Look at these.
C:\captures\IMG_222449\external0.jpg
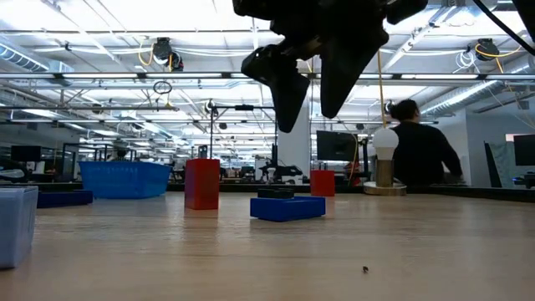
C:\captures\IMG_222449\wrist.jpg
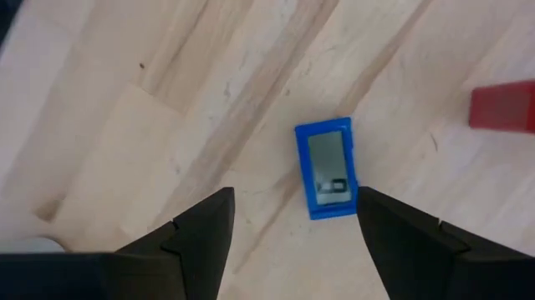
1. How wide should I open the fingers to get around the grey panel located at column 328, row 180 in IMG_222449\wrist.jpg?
Approximately 20 millimetres
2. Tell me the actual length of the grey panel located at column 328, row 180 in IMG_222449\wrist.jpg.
Approximately 45 millimetres
